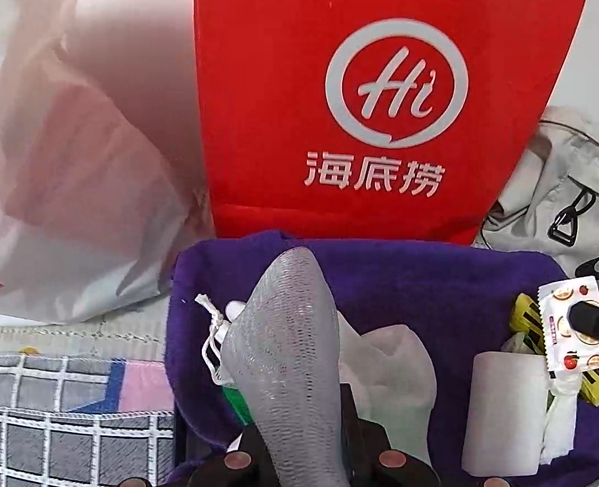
How far do you reckon the spot at pixel [152, 405] is from the spot at pixel [341, 44]?
(1) 9.5 in (2) 6.2 in
1
Looking at this photo, what's the depth of the spot at pixel [477, 143]?
(1) 23.8 in (2) 13.9 in (3) 4.7 in (4) 8.1 in
4
I'd like to know which is nearer the camera: the spot at pixel [400, 42] or the spot at pixel [152, 405].
(1) the spot at pixel [400, 42] (2) the spot at pixel [152, 405]
1
Is it the spot at pixel [80, 312] or the spot at pixel [466, 307] that's closer to the camera?
(1) the spot at pixel [466, 307] (2) the spot at pixel [80, 312]
2
What's the z-distance of the spot at pixel [341, 44] from the camera?
(1) 13.5 in (2) 6.3 in
2
what is distance of the spot at pixel [258, 94] to the camera
(1) 4.0 in (2) 7.1 in (3) 12.7 in
2
dist the spot at pixel [258, 94] to the spot at pixel [466, 307]?
(1) 19.5 in (2) 92.5 in (3) 42.5 in (4) 8.9 in
4
